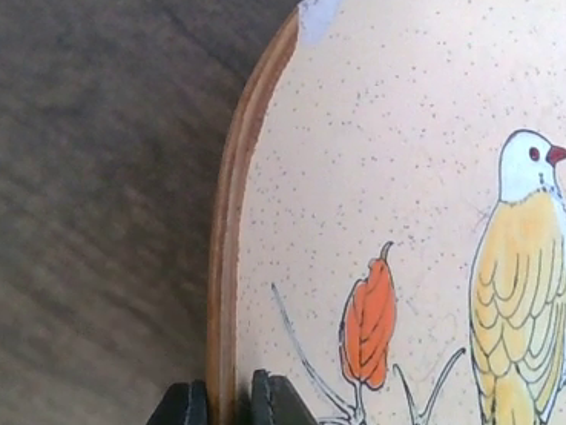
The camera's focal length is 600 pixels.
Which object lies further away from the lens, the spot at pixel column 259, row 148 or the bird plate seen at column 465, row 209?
The bird plate seen at column 465, row 209
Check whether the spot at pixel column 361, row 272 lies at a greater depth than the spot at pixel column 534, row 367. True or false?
False
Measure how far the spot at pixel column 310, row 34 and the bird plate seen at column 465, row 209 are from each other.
About 5.7 cm
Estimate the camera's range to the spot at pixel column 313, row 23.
About 12.3 cm
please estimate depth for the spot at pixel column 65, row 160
About 12.9 cm
